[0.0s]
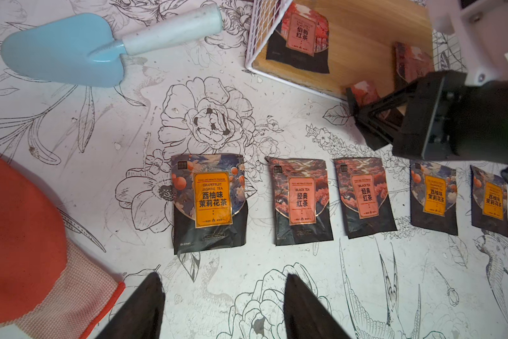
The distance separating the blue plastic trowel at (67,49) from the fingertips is 235 mm.
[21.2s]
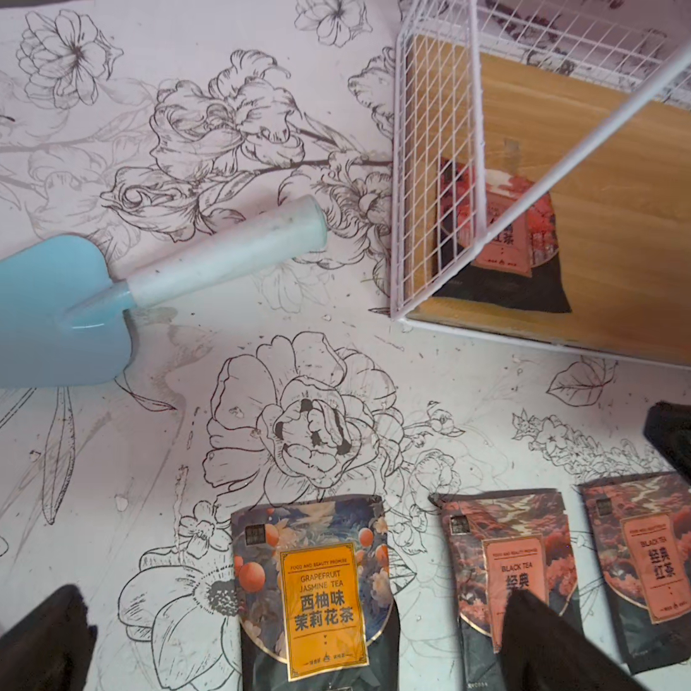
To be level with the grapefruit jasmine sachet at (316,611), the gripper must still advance 64 mm.
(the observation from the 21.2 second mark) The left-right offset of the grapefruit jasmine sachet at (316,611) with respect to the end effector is 9 mm to the right.
